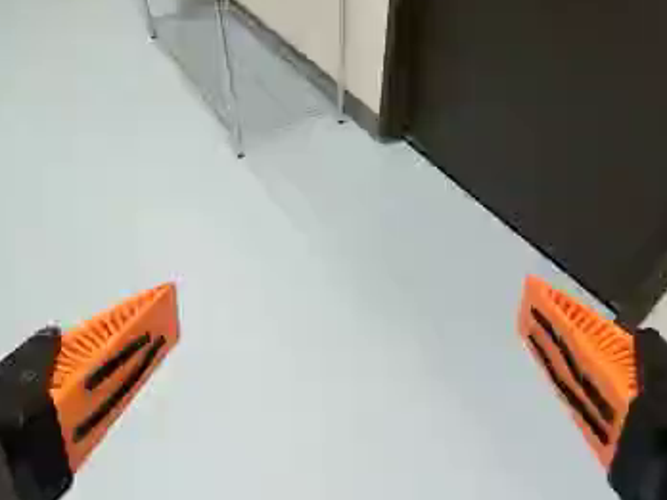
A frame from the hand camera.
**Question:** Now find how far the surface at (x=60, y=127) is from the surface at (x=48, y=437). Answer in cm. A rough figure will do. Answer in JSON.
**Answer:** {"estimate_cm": 183}

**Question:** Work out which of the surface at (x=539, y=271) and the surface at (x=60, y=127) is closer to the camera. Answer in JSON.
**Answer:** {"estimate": "surface at (x=539, y=271)"}

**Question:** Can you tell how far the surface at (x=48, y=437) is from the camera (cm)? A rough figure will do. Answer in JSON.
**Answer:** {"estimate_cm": 12}

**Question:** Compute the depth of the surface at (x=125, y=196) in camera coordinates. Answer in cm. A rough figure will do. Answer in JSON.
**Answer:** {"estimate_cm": 138}

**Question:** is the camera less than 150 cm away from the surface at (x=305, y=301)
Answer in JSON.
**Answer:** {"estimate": true}

